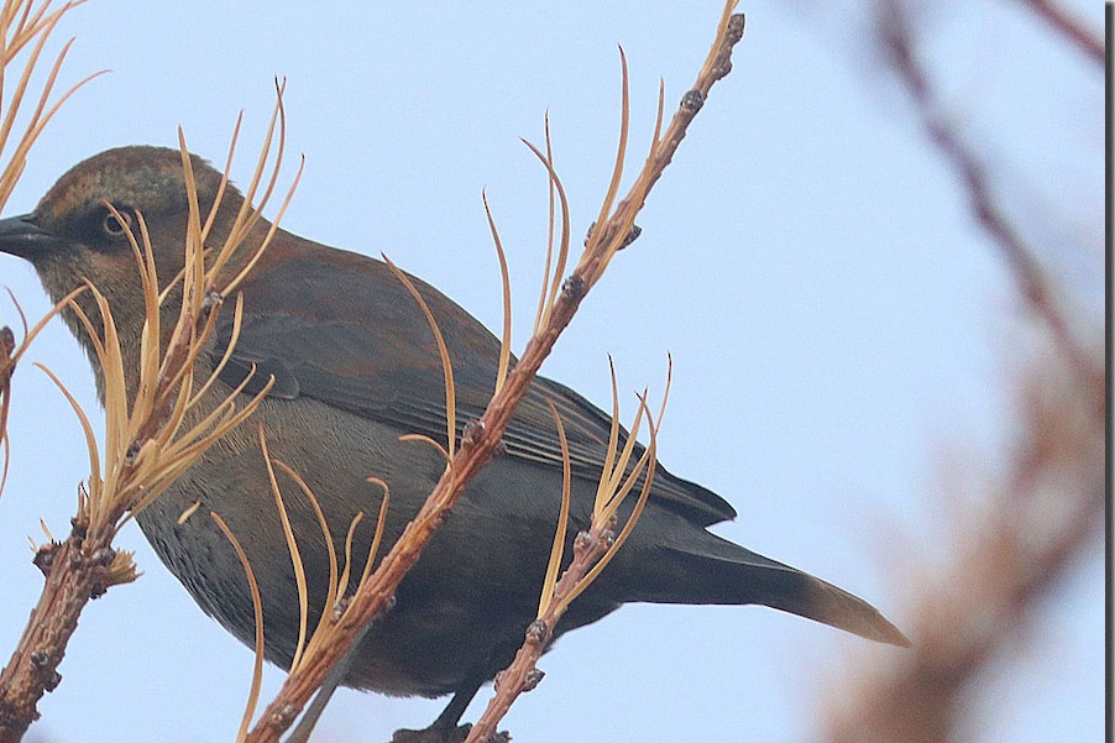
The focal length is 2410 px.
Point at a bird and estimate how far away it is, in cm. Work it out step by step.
Location: (368, 449)
Edges: (5, 219), (903, 642)
Apparent size = √((903 − 5)² + (642 − 219)²) = 993 px
True size ≈ 20.5 cm
Distance from the camera = focal length × true size / apparent size = 2410 × 20.5 / 993 = 49.8 cm
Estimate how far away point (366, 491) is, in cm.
49.9
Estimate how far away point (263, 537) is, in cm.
49.4
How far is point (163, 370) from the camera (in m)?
0.362
